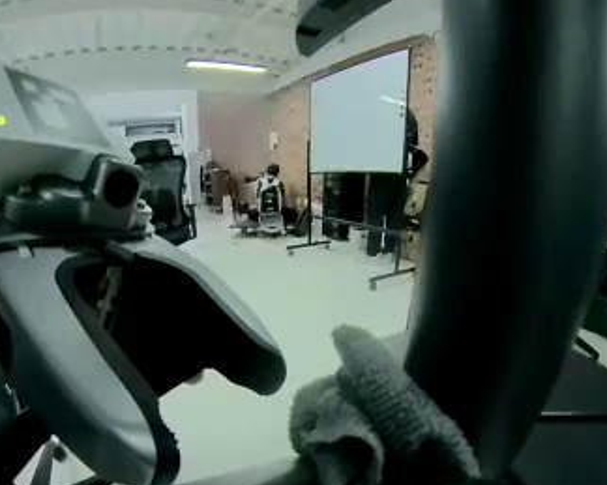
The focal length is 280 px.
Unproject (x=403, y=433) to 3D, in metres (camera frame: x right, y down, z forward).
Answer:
(0.033, 0.063, 0.077)

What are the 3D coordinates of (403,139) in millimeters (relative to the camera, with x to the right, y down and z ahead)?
(701, -773, 2002)

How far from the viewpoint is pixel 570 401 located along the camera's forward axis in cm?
14.3

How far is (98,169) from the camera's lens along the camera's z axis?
0.13 meters

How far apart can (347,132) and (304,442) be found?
262.1 centimetres

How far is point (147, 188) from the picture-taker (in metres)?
2.27

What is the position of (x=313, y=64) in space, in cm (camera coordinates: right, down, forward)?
(9.5, -282.2, 435.7)

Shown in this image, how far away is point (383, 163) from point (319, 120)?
0.92 metres

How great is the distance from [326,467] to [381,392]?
33 millimetres

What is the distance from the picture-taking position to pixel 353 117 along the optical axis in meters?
2.39

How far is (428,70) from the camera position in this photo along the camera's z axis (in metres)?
2.83

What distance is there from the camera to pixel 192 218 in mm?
2306

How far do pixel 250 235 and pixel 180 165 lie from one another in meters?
1.91

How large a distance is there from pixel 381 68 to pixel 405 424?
2.53 meters

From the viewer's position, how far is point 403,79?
1.95m

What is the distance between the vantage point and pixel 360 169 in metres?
2.38

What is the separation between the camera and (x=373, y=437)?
7.8 cm
